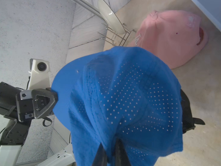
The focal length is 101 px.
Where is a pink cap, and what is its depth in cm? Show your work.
Pixel: (170, 36)
Endpoints: (143, 20), (200, 50)
Size in the image = √((200 − 143)² + (50 − 20)²) = 64 px
Physical size ≈ 16.2 cm
Depth = focal length × physical size ÷ size in the image = 101 × 16.2 ÷ 64 = 25.6 cm
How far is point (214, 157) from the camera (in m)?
0.210
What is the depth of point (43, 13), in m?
0.566
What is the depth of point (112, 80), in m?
0.100
